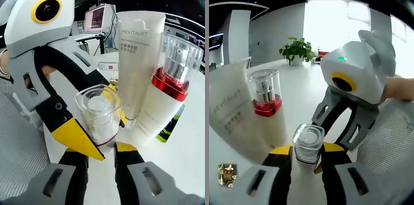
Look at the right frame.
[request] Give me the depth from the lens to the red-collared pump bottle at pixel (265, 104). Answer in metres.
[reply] 0.098 m.
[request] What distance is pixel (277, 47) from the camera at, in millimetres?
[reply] 2229 mm.
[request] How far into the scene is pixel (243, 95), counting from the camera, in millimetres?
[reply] 65 mm.
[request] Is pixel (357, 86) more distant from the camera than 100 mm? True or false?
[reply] False.
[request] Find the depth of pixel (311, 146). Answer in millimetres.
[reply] 90 mm.
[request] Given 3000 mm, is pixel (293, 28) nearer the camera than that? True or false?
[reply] True.
